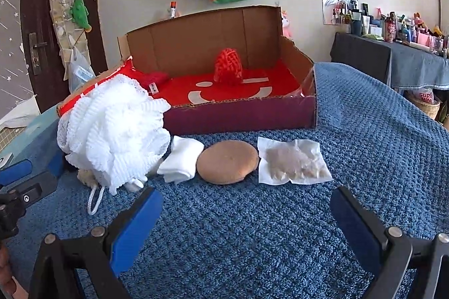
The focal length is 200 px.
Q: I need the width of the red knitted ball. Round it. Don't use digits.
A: Five centimetres.
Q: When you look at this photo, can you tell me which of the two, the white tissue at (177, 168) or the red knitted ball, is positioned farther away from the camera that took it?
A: The red knitted ball.
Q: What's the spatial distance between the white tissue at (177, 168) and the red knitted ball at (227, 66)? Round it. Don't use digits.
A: Twenty-three centimetres.
